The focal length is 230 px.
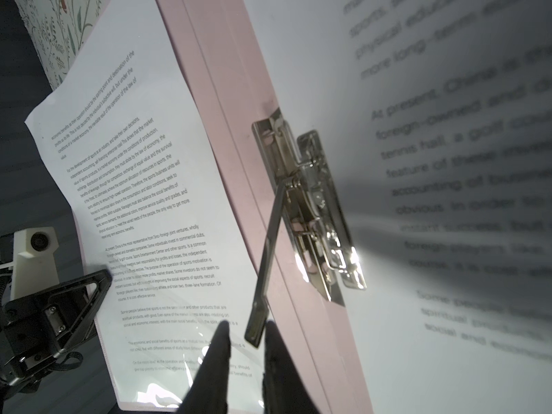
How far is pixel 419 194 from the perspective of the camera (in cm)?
8.8

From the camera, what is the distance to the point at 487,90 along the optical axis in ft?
0.227

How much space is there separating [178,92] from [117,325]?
247 mm

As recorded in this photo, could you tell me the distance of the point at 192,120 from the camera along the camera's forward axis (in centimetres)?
14.1

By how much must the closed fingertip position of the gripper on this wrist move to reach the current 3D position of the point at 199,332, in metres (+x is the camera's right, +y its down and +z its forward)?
(-0.055, 0.054, 0.104)

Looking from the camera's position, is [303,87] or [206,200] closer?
[303,87]

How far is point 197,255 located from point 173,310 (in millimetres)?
70

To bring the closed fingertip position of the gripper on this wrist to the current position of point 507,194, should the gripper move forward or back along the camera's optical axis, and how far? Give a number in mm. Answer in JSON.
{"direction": "back", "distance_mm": 20}

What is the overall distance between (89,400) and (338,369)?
0.767 m

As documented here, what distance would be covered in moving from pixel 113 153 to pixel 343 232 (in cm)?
19.5

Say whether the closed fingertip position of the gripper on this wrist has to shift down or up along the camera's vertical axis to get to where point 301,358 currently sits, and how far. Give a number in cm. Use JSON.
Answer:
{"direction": "down", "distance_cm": 4.9}

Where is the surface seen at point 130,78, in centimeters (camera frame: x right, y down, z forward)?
(-10.4, -8.6, 15.2)

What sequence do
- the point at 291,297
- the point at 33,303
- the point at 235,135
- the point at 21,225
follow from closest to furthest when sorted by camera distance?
the point at 235,135
the point at 291,297
the point at 33,303
the point at 21,225

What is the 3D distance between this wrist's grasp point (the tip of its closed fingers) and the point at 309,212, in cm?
5.7

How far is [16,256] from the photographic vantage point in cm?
22.1

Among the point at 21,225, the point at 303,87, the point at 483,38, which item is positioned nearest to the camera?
the point at 483,38

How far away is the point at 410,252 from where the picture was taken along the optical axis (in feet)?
0.316

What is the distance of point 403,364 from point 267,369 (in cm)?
7.4

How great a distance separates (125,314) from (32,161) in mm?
455

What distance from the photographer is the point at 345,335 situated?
13.1 cm

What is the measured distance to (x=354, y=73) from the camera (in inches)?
3.32

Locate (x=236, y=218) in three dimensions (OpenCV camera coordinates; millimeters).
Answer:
(-27, 7, 147)

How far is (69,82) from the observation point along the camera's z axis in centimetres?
18.7

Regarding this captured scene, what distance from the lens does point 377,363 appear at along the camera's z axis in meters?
0.125

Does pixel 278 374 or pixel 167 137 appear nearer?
pixel 278 374

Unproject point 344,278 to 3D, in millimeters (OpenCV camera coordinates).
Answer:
(32, 32, 118)

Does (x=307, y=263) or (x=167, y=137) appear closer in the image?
(x=307, y=263)
